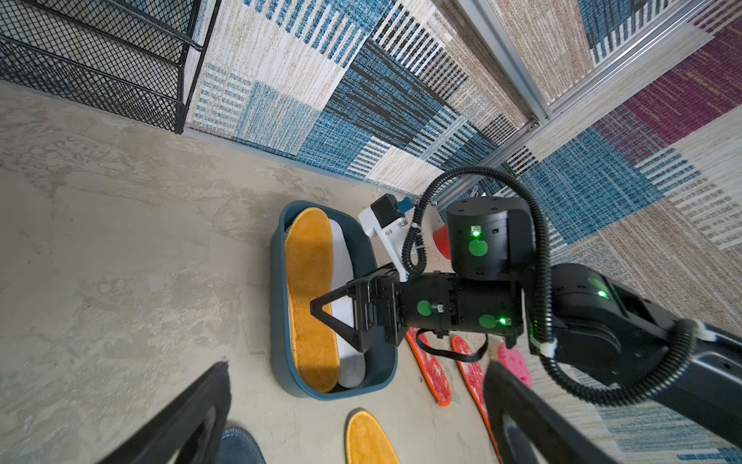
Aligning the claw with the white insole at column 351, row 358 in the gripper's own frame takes 0.010 metres to the left and 0.235 metres down.
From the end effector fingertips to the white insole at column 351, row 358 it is 0.299 metres.
